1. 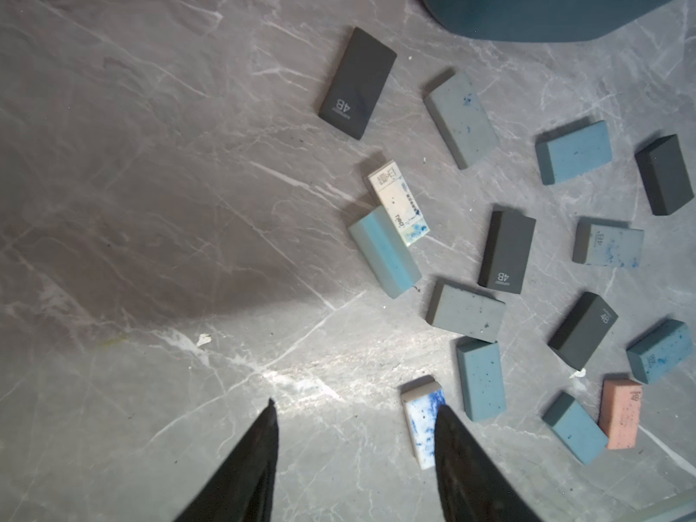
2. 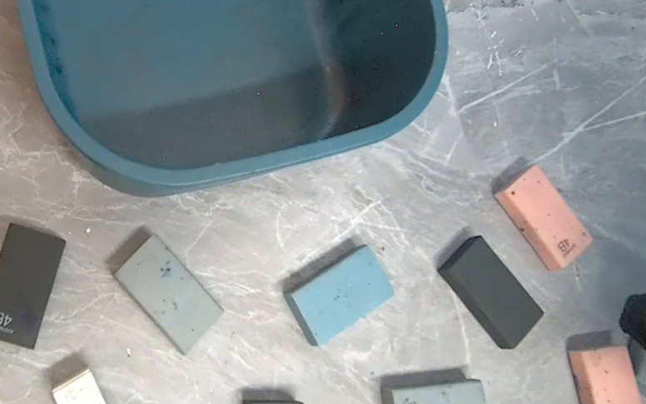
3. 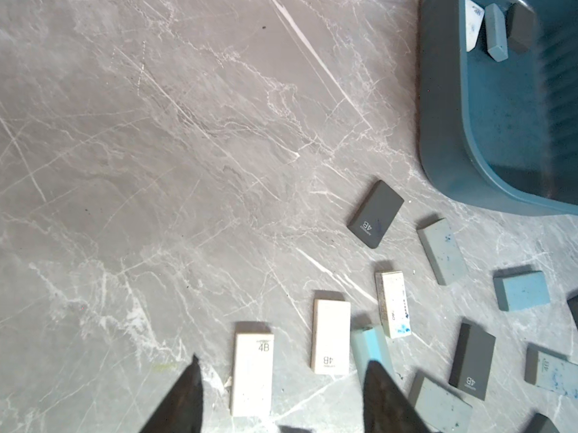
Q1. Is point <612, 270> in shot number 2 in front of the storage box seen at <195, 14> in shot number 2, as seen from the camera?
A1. No

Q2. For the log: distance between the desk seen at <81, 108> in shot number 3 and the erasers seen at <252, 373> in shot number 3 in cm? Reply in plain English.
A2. The vector from the desk seen at <81, 108> in shot number 3 to the erasers seen at <252, 373> in shot number 3 has a length of 19.6 cm.

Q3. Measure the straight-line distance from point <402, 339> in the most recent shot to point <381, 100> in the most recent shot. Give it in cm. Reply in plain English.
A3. A straight line from point <402, 339> in the most recent shot to point <381, 100> in the most recent shot would be 18.1 cm long.

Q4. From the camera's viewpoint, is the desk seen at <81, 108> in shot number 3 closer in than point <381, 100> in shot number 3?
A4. Yes

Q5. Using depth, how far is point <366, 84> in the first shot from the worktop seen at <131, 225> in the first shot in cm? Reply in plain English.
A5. The straight-line distance between point <366, 84> in the first shot and the worktop seen at <131, 225> in the first shot is 13.5 cm.

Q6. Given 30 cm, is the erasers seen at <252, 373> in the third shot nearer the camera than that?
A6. Yes

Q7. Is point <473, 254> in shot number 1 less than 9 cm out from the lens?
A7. No

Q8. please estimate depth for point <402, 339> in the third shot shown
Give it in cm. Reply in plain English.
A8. Point <402, 339> in the third shot shown is at a depth of 25.2 cm.

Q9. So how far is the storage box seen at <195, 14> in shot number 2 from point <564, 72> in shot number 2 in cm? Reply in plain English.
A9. The segment joining the storage box seen at <195, 14> in shot number 2 and point <564, 72> in shot number 2 has a length of 20.9 cm.

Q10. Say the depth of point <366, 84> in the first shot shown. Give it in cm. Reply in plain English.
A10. Point <366, 84> in the first shot shown appears at a camera distance of 14.9 cm.

